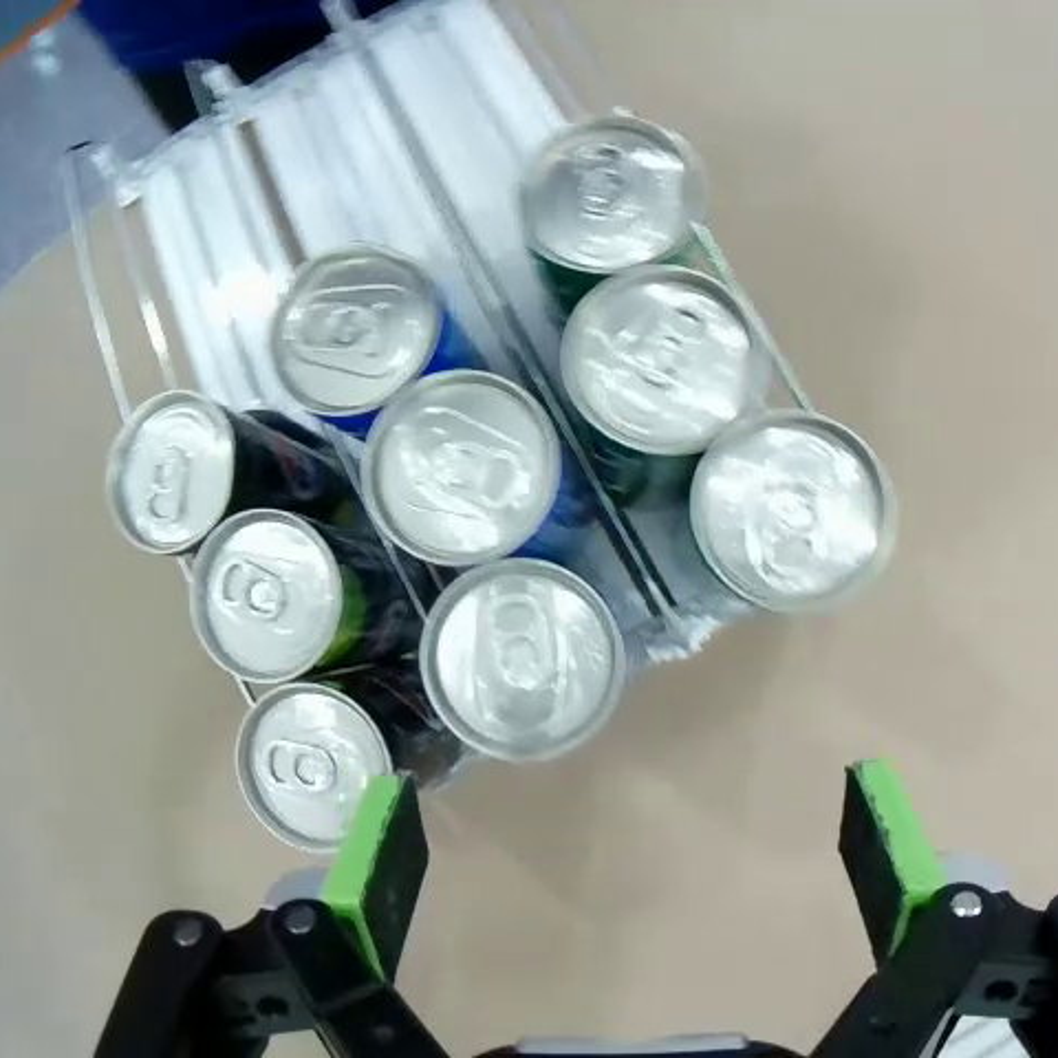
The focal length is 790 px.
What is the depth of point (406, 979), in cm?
33.1
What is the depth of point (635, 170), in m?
0.209
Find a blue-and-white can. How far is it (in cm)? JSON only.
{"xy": [470, 479], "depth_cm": 20.4}
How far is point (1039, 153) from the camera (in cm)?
35.3
